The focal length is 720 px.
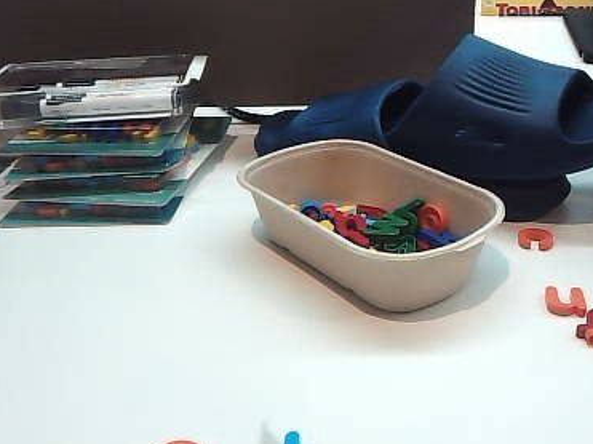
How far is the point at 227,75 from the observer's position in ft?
2.361

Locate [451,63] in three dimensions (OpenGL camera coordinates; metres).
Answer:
(0.112, 0.116, -0.516)

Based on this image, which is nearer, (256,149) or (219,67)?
(256,149)

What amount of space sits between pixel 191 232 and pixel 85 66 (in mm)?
219

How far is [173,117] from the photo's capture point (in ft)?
1.994

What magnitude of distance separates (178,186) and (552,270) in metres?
0.294

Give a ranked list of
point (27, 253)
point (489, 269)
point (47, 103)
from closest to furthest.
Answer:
point (489, 269) → point (27, 253) → point (47, 103)

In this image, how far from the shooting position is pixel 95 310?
45.7 centimetres

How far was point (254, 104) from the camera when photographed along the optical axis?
73.1 cm

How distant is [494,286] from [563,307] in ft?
0.152

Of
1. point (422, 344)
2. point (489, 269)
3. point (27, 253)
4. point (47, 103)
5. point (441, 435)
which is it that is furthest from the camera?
point (47, 103)

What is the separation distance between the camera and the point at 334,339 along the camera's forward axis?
412 mm

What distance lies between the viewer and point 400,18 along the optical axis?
67.6cm

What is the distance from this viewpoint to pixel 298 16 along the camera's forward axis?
684mm

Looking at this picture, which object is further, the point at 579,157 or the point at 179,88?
the point at 179,88

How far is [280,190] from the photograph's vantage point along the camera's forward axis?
21.17 inches

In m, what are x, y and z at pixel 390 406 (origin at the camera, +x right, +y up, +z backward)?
(0.047, -0.091, -0.359)

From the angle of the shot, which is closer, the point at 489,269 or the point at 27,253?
the point at 489,269

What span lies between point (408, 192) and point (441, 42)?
0.235m

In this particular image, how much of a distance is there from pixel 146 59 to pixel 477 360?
0.429 meters

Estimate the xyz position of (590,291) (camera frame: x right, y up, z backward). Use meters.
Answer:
(0.181, -0.043, -0.437)

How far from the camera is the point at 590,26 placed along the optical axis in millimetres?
1018

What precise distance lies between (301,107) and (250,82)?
0.056 metres
